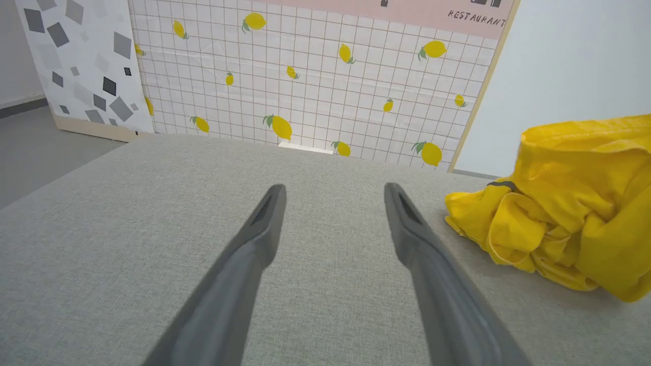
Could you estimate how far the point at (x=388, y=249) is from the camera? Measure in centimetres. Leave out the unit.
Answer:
25.8
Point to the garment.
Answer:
(x=575, y=203)
